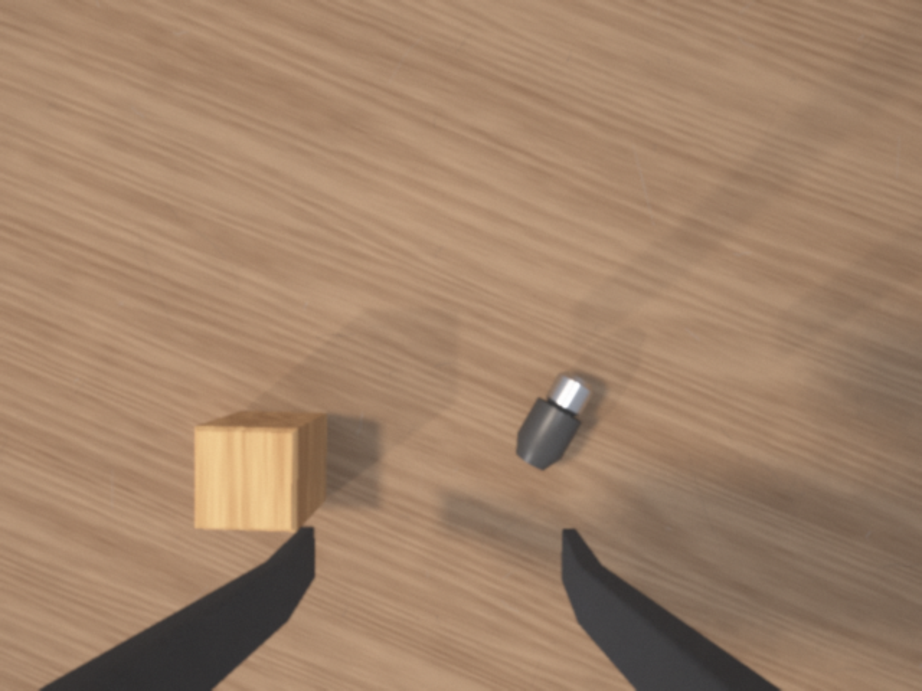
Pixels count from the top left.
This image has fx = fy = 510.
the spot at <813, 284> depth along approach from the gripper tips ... 5.2 centimetres
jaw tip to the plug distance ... 6.2 centimetres
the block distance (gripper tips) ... 6.7 centimetres
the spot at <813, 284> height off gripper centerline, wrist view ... Up by 8.4 centimetres
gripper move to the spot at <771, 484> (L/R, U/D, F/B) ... Right by 12.8 centimetres; up by 0.5 centimetres; forward by 5.1 centimetres
